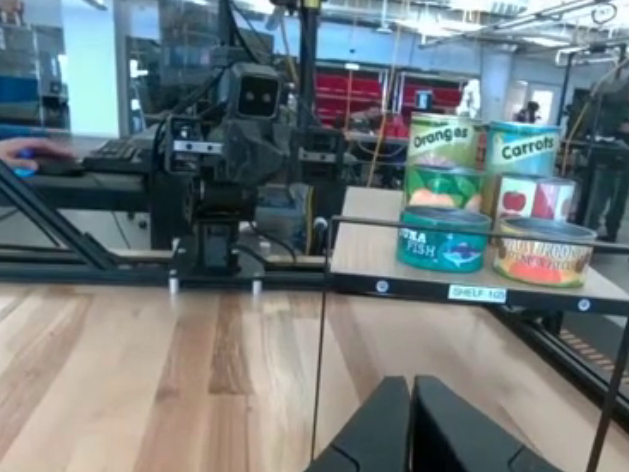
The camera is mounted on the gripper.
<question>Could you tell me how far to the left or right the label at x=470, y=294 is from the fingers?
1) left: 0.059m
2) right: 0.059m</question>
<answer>2</answer>
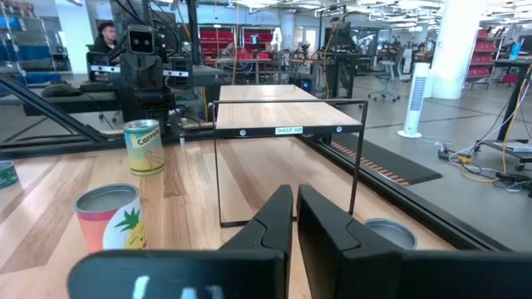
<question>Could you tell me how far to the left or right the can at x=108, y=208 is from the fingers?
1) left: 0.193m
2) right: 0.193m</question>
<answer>1</answer>
